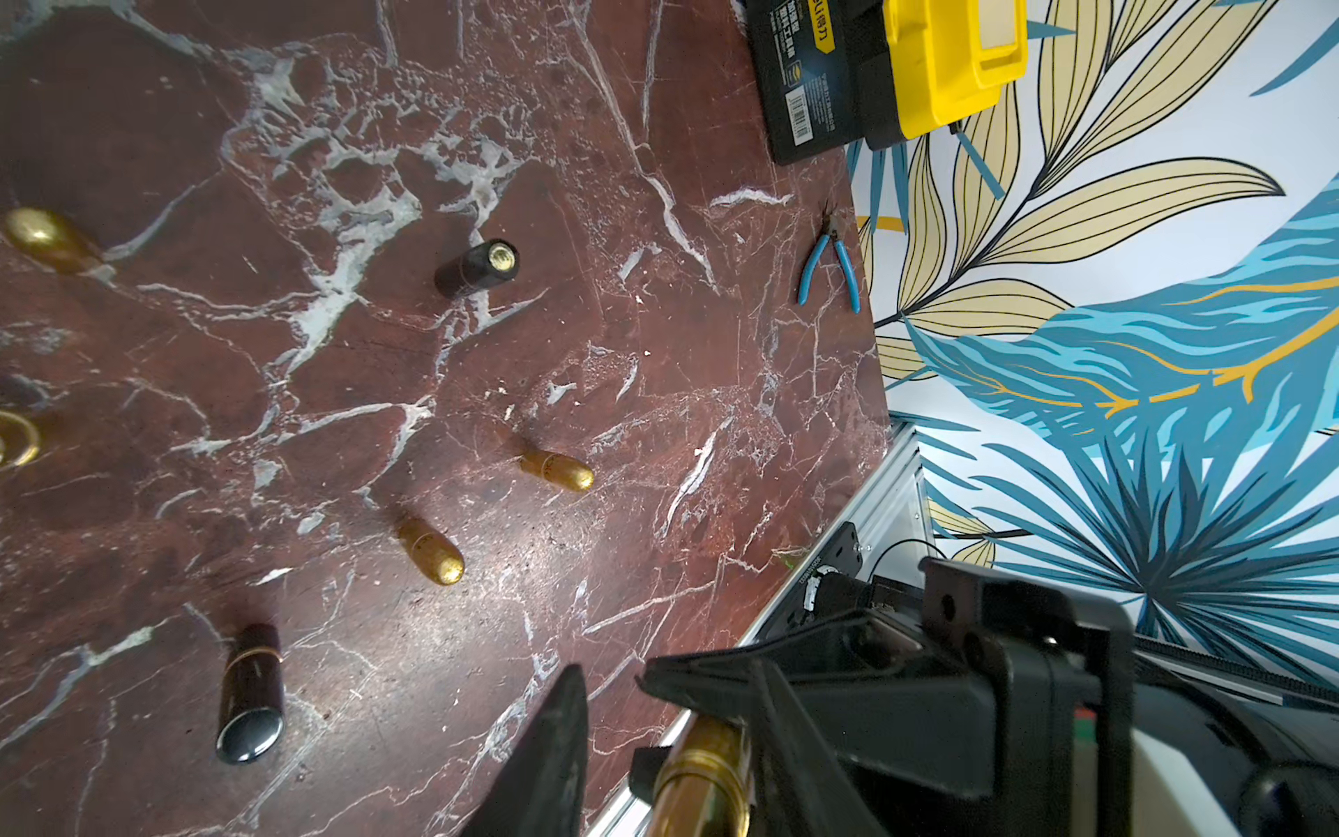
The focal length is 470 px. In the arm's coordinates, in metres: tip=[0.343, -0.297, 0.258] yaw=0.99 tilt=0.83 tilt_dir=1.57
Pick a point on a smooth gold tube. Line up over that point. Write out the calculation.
Smooth gold tube: at (699, 806)
Where the gripper would land: (393, 495)
Error right in the picture ≈ -0.003 m
Error up in the picture ≈ -0.016 m
Picture right, in the arm's axes = (cos(yaw), sin(yaw)) = (cos(0.99), sin(0.99)) = (0.549, 0.836)
Picture up, in the arm's axes = (-sin(yaw), cos(yaw)) = (-0.836, 0.549)
Move = error right × picture right + error up × picture up = -0.003 × (0.549, 0.836) + (-0.016) × (-0.836, 0.549) = (0.012, -0.011) m
New position = tip + move = (0.343, -0.297) + (0.012, -0.011) = (0.355, -0.308) m
Length of the move = √(0.012² + (-0.011)²) = 0.016 m
Lined up already (within 0.02 m)? 0.016 < 0.02, so yes
